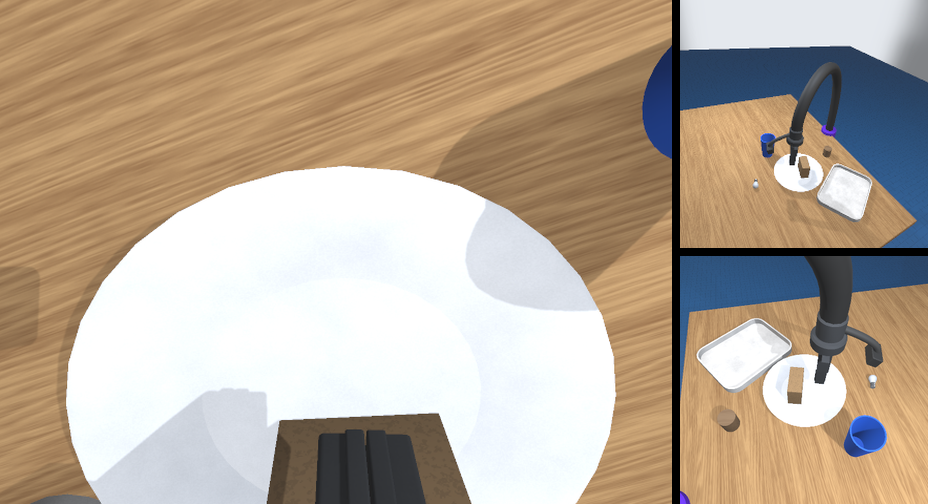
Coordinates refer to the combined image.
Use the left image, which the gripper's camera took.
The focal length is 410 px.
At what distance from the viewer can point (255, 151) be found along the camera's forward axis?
154mm

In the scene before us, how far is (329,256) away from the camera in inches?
6.28

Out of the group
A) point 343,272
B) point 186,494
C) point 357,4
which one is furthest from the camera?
point 186,494

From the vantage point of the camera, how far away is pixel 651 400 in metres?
0.194

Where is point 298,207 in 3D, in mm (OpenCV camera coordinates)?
(-13, -15, 142)

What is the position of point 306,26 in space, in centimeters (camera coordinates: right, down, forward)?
(-1.0, -7.7, 14.0)

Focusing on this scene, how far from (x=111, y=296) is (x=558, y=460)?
19.8 centimetres

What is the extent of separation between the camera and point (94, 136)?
0.496 feet

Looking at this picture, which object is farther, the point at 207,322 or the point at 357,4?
the point at 207,322

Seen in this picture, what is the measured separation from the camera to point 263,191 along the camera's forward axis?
136mm

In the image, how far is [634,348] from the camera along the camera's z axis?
0.185 m

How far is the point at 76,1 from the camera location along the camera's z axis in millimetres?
137

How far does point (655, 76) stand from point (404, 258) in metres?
0.109

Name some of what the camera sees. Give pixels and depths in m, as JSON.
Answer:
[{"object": "plate", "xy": [338, 340], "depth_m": 0.176}]

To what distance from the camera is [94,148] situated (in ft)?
0.501

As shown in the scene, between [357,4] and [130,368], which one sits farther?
[130,368]

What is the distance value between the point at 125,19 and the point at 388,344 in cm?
15.6

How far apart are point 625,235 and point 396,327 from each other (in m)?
0.100
